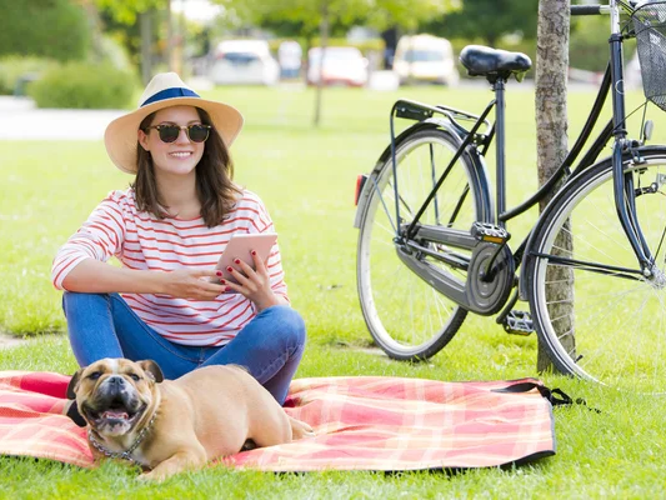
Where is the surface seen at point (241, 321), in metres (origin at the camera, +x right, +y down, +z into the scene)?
(-0.37, 0.29, 4.37)

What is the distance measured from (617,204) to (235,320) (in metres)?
1.58

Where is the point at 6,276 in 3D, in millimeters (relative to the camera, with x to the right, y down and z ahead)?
(-2157, 178, 7037)

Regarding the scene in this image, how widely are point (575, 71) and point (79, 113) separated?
94.5ft

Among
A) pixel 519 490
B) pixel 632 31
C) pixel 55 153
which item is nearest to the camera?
pixel 519 490

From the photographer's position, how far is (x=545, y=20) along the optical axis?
4.84 m

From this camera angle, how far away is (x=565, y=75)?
16.0ft

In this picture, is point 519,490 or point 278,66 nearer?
point 519,490

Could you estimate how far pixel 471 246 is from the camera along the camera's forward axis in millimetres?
4725

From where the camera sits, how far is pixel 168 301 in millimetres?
4240

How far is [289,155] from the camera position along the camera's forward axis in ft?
54.0

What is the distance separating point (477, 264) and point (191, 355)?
1308mm

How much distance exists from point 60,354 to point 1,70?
1161 inches

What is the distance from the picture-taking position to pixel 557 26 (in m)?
4.81

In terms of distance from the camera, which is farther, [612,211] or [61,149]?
[61,149]

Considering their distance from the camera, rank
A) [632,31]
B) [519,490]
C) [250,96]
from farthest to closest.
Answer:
[250,96] → [632,31] → [519,490]

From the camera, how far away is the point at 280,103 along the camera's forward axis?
3077 cm

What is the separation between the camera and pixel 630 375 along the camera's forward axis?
4.93m

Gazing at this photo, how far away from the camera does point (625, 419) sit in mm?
4031

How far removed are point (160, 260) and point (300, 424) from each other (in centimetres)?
85

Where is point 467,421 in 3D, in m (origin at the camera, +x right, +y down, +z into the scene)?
(0.51, 0.65, 4.07)

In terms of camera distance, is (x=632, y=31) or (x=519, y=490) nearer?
(x=519, y=490)

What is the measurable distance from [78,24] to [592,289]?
31.5 m
